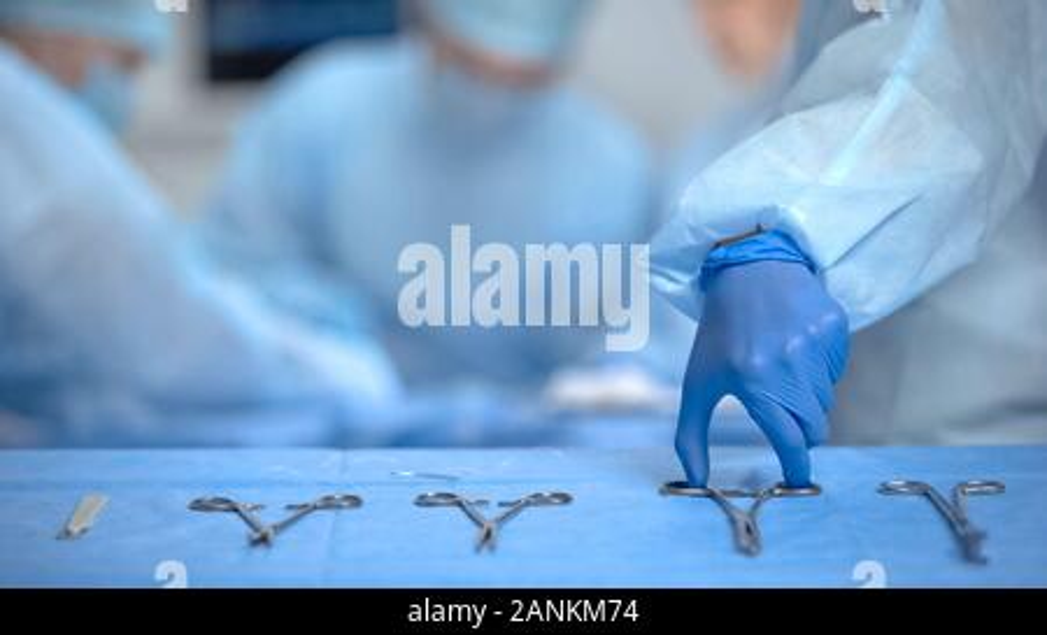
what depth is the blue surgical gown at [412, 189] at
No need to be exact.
Approximately 338 cm
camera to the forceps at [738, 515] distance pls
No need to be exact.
Approximately 148 cm
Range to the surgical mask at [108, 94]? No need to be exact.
Approximately 327 cm
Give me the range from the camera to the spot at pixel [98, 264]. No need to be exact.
Approximately 296 cm
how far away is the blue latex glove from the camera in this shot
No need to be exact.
Approximately 149 cm
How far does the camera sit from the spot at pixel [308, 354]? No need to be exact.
Approximately 312 cm
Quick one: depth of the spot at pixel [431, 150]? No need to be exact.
Approximately 342 cm
